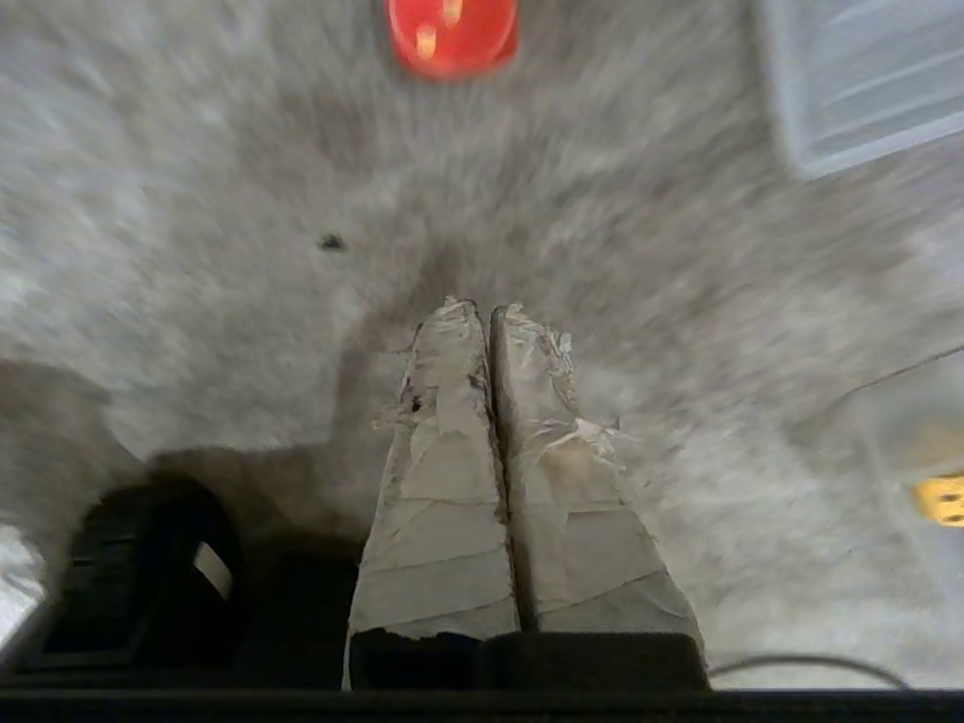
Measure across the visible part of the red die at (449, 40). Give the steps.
Actual span ≈ 4.8 cm
Edges: (392, 40), (517, 40)
Span in the image = 517 - 392 = 125 px
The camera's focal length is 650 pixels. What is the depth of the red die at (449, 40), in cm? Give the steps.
Depth = focal length · actual span / span in the image = 650 · 4.8 / 125 = 25.0 cm
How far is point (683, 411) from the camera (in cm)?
41.3
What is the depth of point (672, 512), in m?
0.48
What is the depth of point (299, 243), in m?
0.36
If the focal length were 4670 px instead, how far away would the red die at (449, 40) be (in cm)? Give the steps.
Depth = focal length · actual span / span in the image = 4670 · 4.8 / 125 = 179.3 cm
